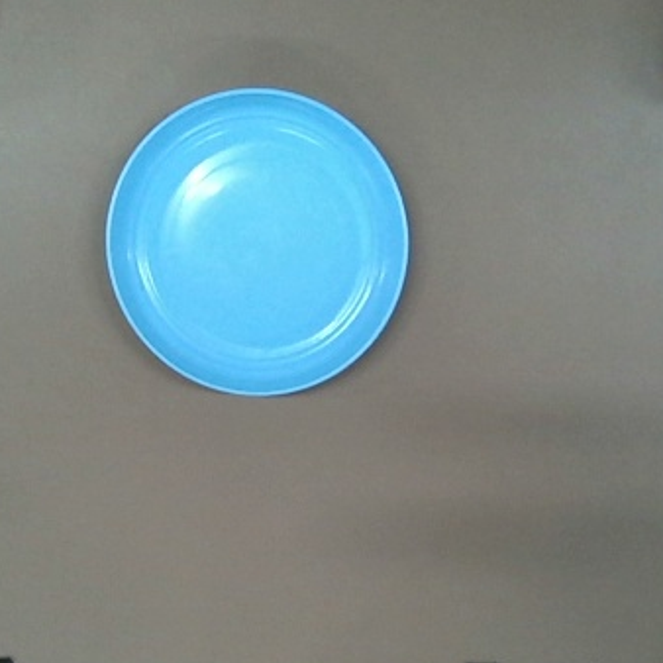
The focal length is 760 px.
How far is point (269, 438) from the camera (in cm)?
54.8
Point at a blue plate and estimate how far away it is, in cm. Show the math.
Location: (255, 242)
Edges: (257, 89), (257, 395)
Size in the image = 395 - 89 = 306 px
Real size ≈ 19.9 cm
Depth = focal length · real size / size in the image = 760 · 19.9 / 306 = 49.4 cm
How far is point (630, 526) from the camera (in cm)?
56.5
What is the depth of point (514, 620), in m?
0.58
